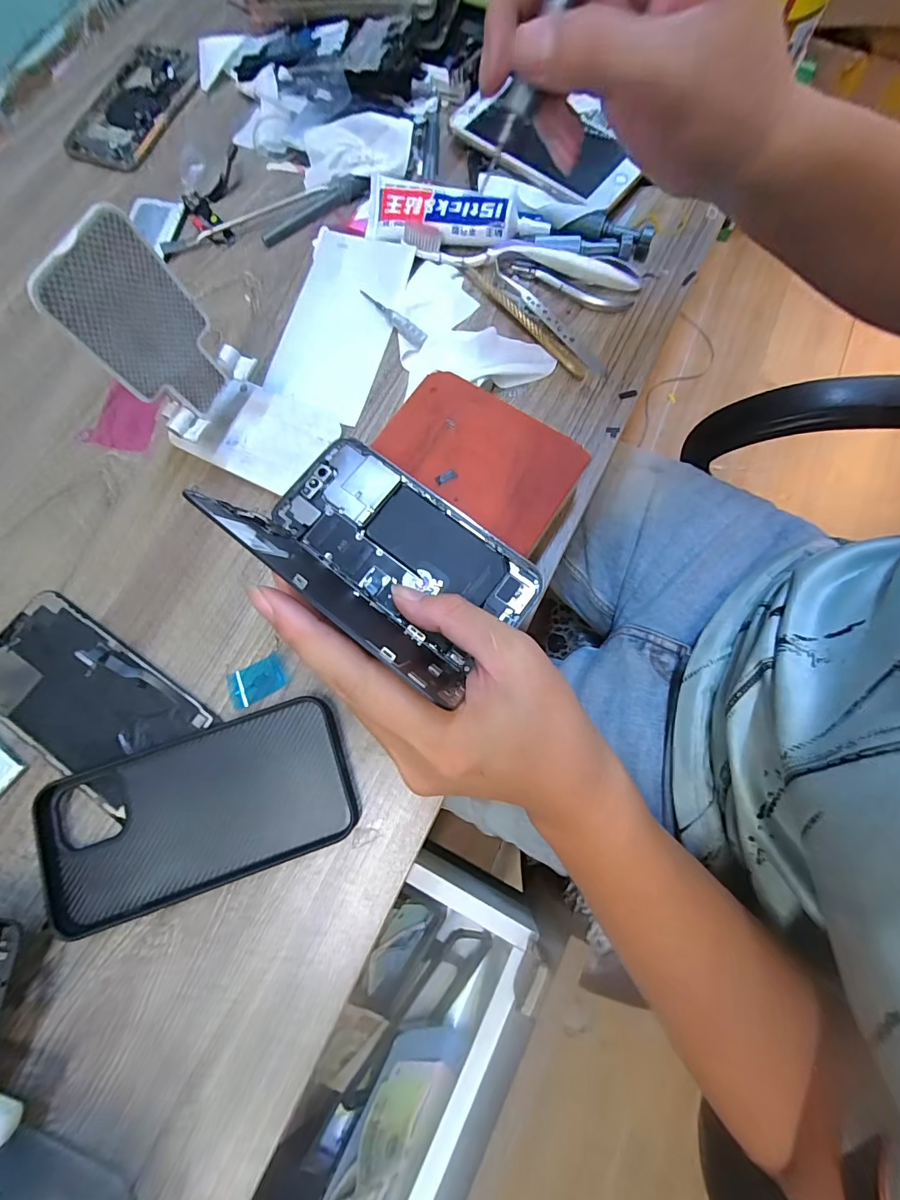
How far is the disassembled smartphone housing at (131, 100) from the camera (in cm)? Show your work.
Edges: (178, 48), (93, 165)
Real size across the view ≈ 12.8 cm
Size in pixels = sqrt((178 - 93)^2 + (165 - 48)^2) = 145 px
Focal length ≈ 460 px
Depth = focal length * real size / size in pixels = 460 * 12.8 / 145 = 40.6 cm
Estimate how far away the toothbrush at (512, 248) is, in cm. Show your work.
Edges: (405, 234), (637, 274)
Real size across the view ≈ 17.8 cm
Size in pixels = sqrt((637 - 405)^2 + (274 - 234)^2) = 235 px
Depth = focal length * real size / size in pixels = 460 * 17.8 / 235 = 34.8 cm
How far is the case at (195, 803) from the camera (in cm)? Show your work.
Edges: (39, 869), (349, 761)
Real size across the view ≈ 18.3 cm
Size in pixels = sqrt((349 - 39)^2 + (869 - 761)^2) = 328 px
Depth = focal length * real size / size in pixels = 460 * 18.3 / 328 = 25.7 cm
